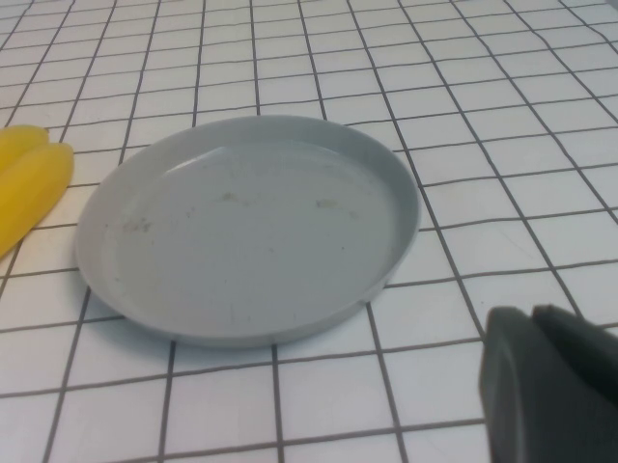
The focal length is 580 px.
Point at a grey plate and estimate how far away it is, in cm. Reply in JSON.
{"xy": [245, 231], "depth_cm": 33.9}
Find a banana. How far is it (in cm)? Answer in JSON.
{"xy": [33, 183], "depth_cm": 34.8}
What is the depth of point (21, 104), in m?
0.48
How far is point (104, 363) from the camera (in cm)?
28.0
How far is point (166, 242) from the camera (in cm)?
33.7
